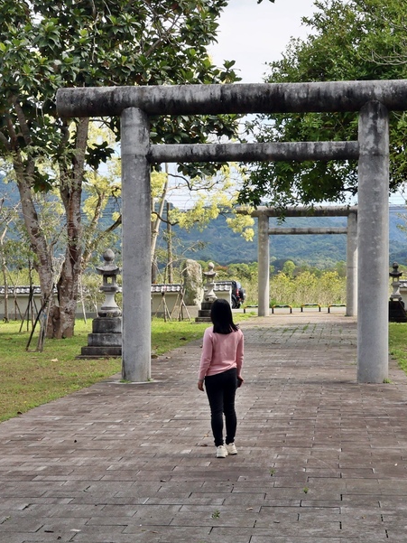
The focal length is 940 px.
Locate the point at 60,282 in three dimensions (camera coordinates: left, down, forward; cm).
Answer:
(336, 26, 2216)

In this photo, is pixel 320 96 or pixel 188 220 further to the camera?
pixel 188 220

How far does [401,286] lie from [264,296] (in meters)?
6.21

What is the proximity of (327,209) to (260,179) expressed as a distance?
5990 millimetres

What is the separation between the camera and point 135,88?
1305 cm

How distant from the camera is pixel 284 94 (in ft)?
40.8

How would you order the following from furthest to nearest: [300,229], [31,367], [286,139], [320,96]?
[300,229], [286,139], [31,367], [320,96]

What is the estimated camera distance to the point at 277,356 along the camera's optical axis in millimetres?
17764

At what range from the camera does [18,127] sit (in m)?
20.8

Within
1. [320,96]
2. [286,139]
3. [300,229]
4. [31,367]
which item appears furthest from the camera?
[300,229]

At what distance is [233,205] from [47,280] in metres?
11.8

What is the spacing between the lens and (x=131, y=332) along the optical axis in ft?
43.6

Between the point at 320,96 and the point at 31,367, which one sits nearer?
the point at 320,96

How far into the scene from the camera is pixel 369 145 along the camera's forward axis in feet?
42.4

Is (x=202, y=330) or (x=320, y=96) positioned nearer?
(x=320, y=96)

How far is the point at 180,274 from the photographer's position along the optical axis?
37.1 metres

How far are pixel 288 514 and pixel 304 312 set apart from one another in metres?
32.0

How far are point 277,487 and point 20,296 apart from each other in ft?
88.2

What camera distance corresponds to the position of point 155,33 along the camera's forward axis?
20.0 meters

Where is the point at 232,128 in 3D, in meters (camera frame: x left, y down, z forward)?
(-0.60, -2.94, 19.67)

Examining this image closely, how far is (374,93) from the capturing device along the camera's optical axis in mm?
12597

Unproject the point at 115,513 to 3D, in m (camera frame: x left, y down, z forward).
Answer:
(0.58, 1.58, 6.08)

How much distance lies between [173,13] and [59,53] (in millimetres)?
2881
